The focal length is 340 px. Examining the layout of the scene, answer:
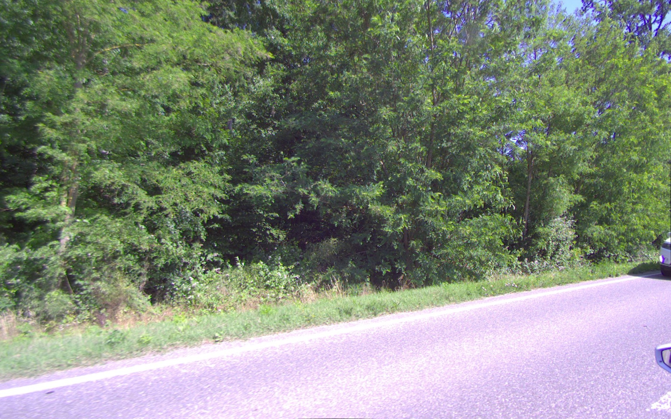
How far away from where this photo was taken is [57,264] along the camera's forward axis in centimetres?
709

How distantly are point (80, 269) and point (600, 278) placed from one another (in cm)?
1210

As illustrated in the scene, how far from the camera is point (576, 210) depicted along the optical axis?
15.9 meters

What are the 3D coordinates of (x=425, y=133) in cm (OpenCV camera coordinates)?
(268, -232, 1060)

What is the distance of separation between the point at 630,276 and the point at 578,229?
6983 mm

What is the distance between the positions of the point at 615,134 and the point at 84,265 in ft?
72.5

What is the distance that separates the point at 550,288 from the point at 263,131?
11.8 m

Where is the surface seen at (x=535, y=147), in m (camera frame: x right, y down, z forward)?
(7.24, -2.26, 12.64)

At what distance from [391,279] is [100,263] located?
8670 millimetres

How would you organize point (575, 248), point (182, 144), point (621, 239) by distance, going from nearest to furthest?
1. point (182, 144)
2. point (575, 248)
3. point (621, 239)

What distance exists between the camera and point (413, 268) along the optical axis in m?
9.77

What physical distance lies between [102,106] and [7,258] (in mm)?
3346

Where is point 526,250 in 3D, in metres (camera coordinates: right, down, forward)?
(7.35, 1.43, 13.45)

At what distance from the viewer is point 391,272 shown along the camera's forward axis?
42.0 ft

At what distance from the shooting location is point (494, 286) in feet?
22.8

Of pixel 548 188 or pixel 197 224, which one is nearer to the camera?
pixel 197 224

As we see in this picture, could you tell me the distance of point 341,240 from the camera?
11057 millimetres

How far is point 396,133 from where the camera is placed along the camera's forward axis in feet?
34.4

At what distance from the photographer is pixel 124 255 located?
7.62m

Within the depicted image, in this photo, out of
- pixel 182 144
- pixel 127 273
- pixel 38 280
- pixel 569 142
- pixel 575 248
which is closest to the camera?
pixel 38 280

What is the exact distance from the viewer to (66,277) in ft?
26.7

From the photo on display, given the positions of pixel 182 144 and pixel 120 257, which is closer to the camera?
pixel 120 257

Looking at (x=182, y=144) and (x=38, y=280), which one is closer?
(x=38, y=280)
